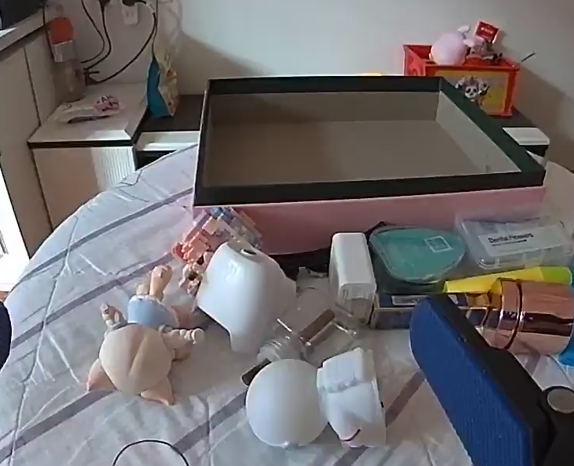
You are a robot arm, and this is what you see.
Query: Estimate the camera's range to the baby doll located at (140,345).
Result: In camera coordinates, the baby doll located at (140,345) has a depth of 244 mm.
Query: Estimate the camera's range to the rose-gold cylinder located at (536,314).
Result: In camera coordinates, the rose-gold cylinder located at (536,314) has a depth of 261 mm.
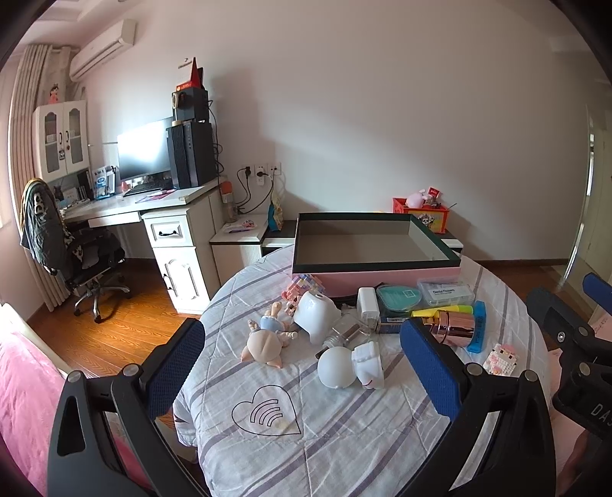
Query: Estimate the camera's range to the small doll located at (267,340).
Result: In camera coordinates, the small doll located at (267,340) has a depth of 246 mm.
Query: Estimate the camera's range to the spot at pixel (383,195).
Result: In camera coordinates, the spot at pixel (383,195) has a depth of 1448 mm.
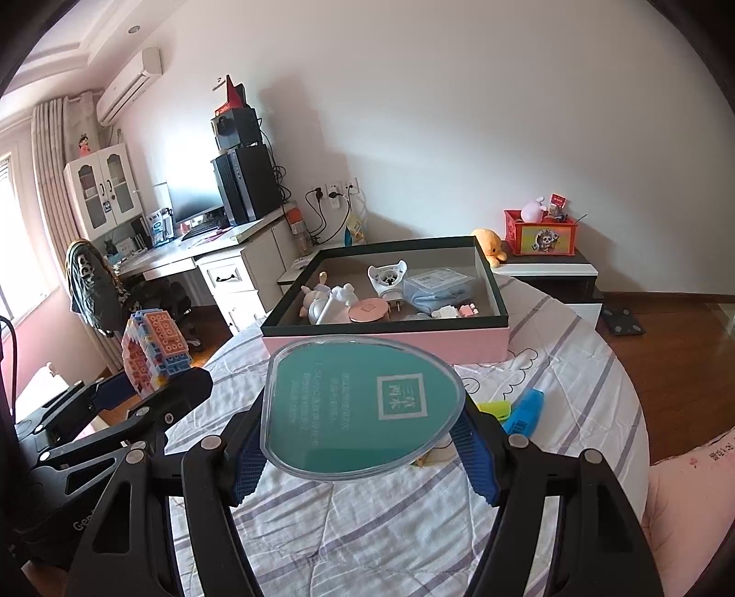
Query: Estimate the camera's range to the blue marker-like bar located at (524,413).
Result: In camera coordinates, the blue marker-like bar located at (524,413) has a depth of 204 mm.
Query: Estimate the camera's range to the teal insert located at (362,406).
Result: In camera coordinates, the teal insert located at (362,406) has a depth of 89 mm.
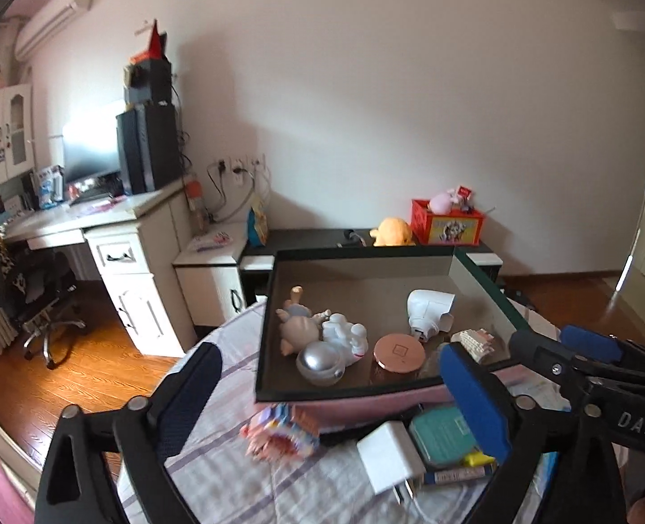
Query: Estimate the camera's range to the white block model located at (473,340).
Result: In camera coordinates, the white block model located at (473,340) has a depth of 256 mm.
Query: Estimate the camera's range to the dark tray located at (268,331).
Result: In camera coordinates, the dark tray located at (268,331) has a depth of 257 mm.
